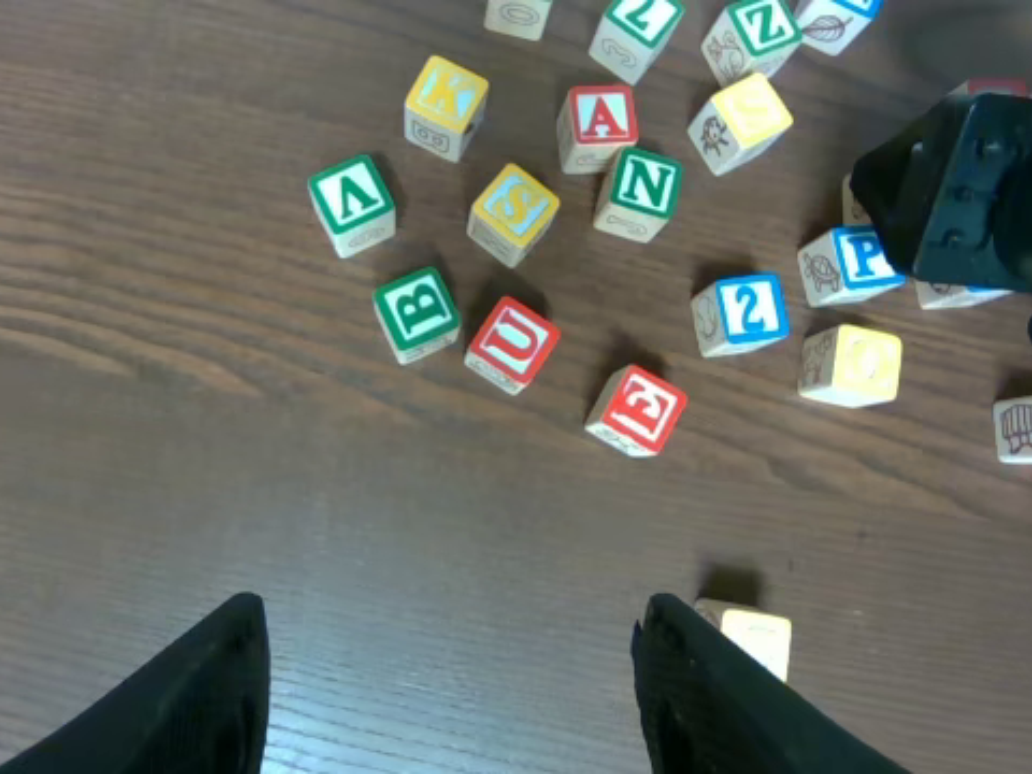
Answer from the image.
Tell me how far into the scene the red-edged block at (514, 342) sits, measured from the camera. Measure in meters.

approximately 0.301 m

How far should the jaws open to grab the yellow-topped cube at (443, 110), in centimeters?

approximately 3.4 cm

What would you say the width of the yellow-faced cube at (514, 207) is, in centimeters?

approximately 3.2 cm

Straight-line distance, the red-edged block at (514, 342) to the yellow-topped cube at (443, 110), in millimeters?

approximately 111 mm

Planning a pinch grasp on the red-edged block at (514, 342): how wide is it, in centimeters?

approximately 3.0 cm

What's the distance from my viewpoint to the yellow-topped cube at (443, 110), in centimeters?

approximately 31.6 cm

